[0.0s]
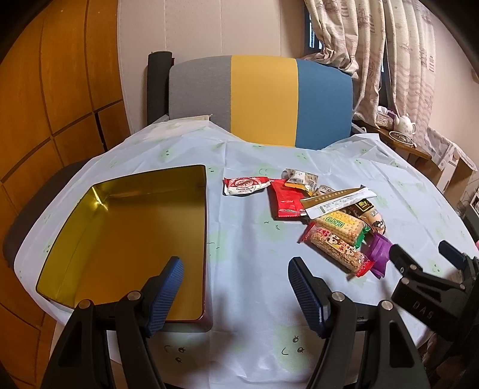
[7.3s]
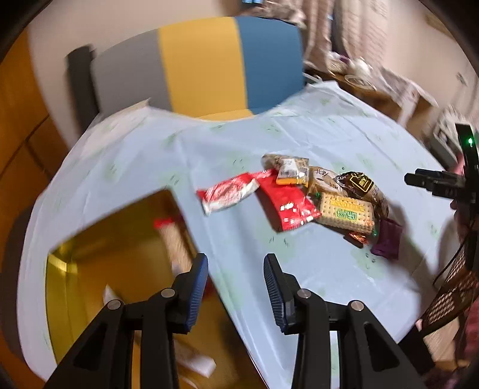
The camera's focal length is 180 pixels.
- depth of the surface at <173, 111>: 0.789 m.
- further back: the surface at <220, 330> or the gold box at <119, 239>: The gold box at <119, 239>.
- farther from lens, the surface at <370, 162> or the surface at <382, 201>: The surface at <370, 162>.
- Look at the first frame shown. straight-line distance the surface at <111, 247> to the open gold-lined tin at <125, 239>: 0.030 m.
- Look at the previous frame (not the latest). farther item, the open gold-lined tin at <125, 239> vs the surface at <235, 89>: The surface at <235, 89>.
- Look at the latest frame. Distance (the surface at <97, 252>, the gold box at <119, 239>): 0.054 m.
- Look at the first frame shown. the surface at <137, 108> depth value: 1.152 m.
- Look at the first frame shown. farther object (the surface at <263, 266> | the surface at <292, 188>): The surface at <292, 188>.
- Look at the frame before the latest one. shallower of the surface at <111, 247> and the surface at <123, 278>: The surface at <123, 278>.
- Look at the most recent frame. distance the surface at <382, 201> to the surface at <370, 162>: 0.161 m.
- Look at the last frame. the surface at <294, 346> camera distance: 0.159 m.
